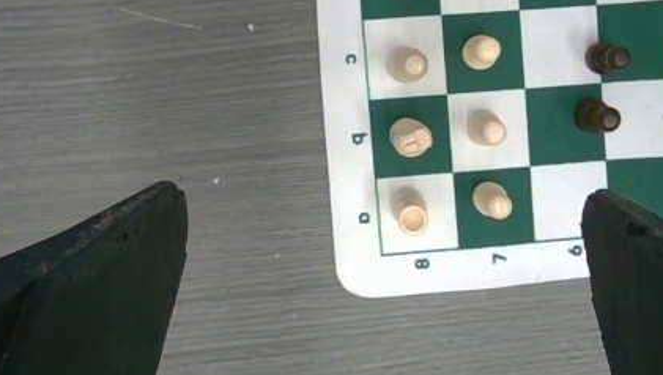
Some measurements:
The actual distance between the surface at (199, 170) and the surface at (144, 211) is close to 20 centimetres.
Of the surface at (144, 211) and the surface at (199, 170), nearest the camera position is the surface at (144, 211).
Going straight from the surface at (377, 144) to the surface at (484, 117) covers 5 centimetres.
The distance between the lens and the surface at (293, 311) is 33 centimetres.
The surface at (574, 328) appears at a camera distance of 33 centimetres.
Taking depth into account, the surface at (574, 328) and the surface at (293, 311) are 14 centimetres apart.
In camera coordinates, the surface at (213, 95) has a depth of 32 centimetres.
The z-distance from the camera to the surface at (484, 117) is 31 centimetres.
